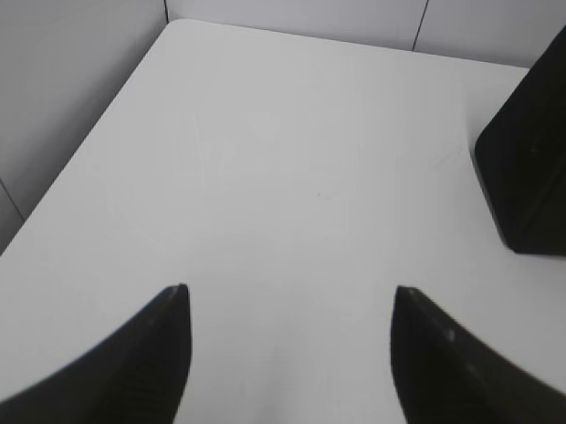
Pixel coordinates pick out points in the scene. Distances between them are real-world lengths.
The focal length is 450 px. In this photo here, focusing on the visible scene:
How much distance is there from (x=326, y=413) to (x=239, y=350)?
0.261 ft

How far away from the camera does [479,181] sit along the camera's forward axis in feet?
1.647

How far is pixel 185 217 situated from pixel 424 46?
1.568ft

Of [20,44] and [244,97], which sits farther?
[244,97]

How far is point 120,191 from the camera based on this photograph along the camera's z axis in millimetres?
453

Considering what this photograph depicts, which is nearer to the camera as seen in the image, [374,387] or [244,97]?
[374,387]

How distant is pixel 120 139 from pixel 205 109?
10.8 cm

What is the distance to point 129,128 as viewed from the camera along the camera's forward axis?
0.518 metres

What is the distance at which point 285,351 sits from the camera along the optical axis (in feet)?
1.186

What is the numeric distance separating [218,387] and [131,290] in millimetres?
112

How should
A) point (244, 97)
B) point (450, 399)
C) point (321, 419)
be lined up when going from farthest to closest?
point (244, 97)
point (321, 419)
point (450, 399)

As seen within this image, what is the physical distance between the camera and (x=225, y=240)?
0.427 metres

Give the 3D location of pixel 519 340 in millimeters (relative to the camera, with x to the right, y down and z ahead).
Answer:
(199, 108, 384)

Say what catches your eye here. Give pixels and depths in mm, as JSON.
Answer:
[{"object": "bag", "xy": [533, 170], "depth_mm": 418}]

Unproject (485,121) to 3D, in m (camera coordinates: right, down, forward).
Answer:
(0.257, -0.115, 0.574)

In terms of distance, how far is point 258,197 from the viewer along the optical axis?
18.29 inches

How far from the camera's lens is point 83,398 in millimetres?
70

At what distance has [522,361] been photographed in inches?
14.66
